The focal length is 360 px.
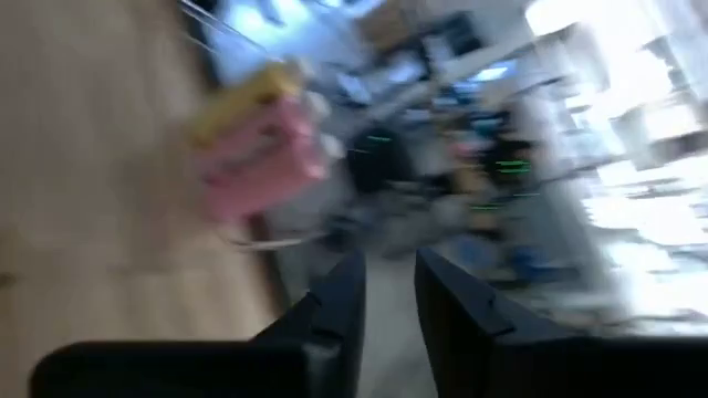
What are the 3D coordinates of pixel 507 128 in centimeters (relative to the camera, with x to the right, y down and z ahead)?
(125.9, -60.6, 307.1)

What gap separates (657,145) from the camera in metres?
2.844

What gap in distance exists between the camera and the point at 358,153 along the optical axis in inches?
122.84

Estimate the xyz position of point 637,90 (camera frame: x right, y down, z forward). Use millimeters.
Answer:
(2210, -871, 2831)

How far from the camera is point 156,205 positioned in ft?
1.167

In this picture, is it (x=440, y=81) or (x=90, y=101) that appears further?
(x=440, y=81)

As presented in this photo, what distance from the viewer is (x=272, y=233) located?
47.7 centimetres

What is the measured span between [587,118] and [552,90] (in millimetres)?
375

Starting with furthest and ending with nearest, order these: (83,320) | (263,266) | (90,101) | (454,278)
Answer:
1. (263,266)
2. (90,101)
3. (83,320)
4. (454,278)

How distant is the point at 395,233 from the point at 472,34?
1907 mm

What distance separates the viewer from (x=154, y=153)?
14.91 inches

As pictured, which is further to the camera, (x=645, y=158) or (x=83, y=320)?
(x=645, y=158)

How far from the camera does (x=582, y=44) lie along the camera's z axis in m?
2.923

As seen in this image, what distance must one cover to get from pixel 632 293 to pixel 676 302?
30.9cm

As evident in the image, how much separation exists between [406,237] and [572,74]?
78.48 inches

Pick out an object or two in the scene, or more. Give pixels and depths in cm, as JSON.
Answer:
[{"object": "pink bottles", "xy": [260, 160], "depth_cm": 37.6}]

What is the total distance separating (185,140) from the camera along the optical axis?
42.2 centimetres

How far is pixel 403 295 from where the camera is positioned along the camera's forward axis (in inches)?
123.09
